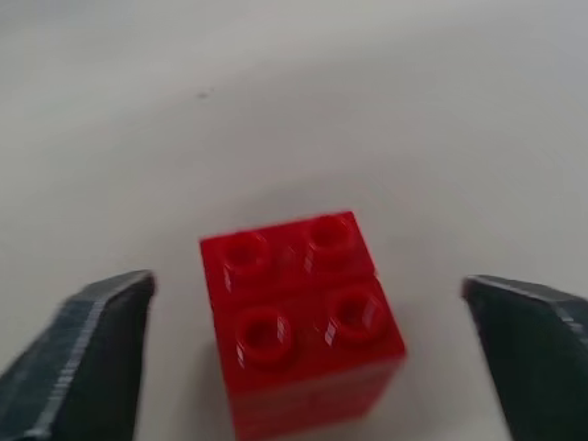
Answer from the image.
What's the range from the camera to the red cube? about 9.7 centimeters
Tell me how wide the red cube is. about 3.2 centimeters
